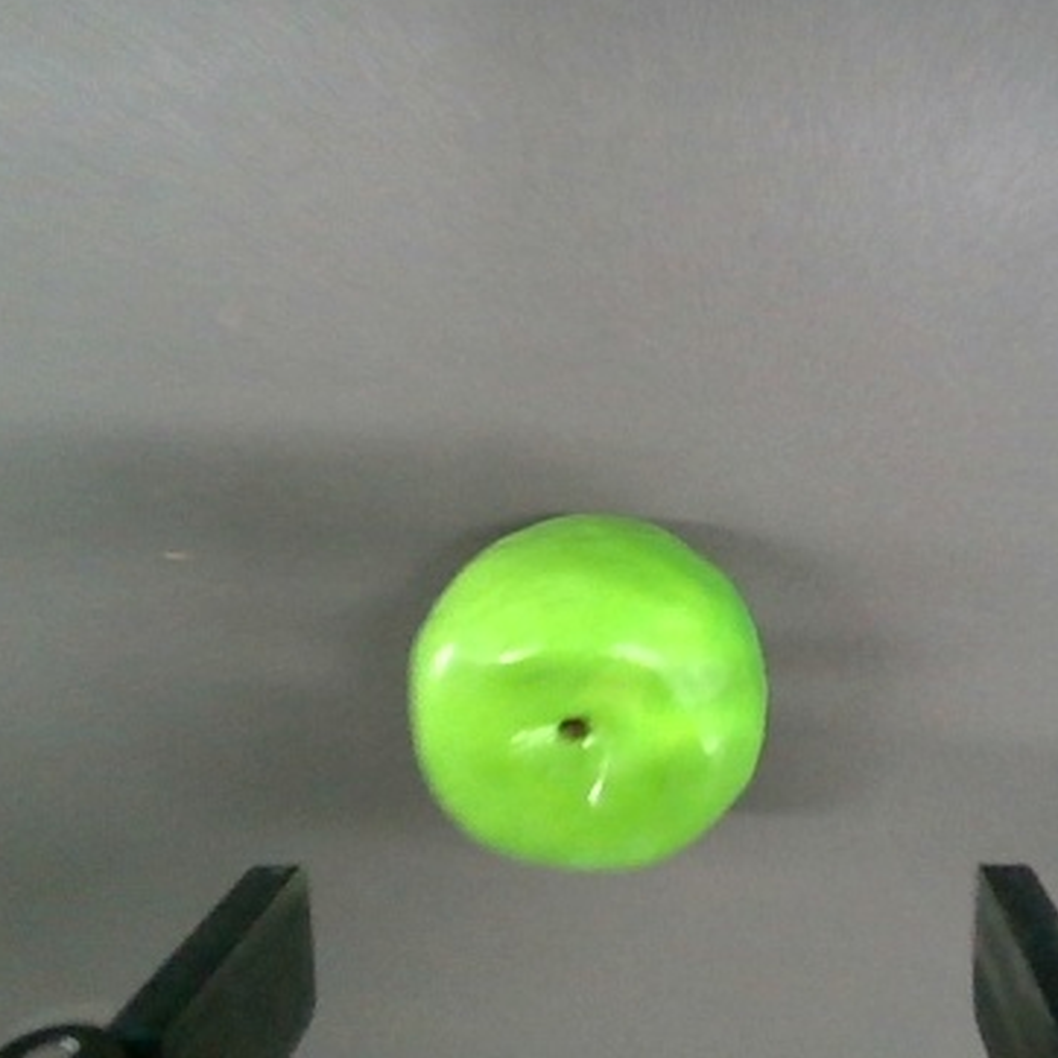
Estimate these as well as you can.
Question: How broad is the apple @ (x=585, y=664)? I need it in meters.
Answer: Best guess: 0.072 m.

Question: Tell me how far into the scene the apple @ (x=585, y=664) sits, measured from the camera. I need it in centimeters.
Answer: Depth: 21.7 cm.

